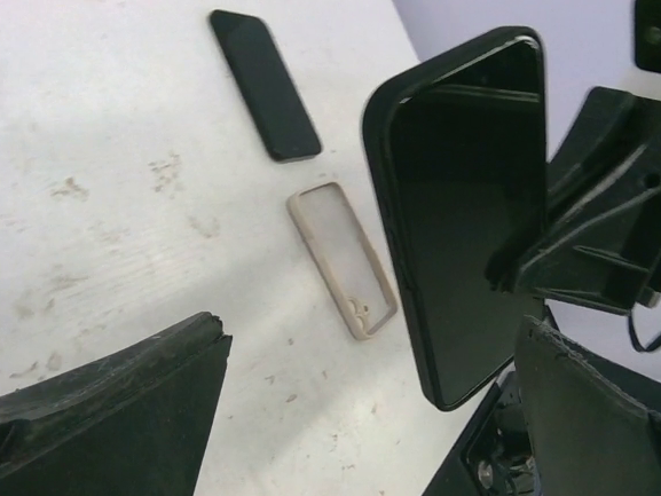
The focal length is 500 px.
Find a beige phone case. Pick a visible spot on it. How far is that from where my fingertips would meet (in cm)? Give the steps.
Where the fingertips would meet: pixel (366, 323), depth ≈ 14.9 cm
Beige phone case: pixel (320, 209), depth ≈ 47.8 cm
Ahead = object depth - fingertip depth = 47.8 - 14.9 = 32.9 cm
Right of the fingertips ≈ -5.6 cm
Down from the fingertips ≈ -7.3 cm
Distance = √(ahead² + right² + down²) = √(32.9² + (-5.6)² + (-7.3)²) = 34.2 cm
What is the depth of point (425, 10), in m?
0.782
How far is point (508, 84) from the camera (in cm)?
15.8
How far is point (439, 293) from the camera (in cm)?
18.2
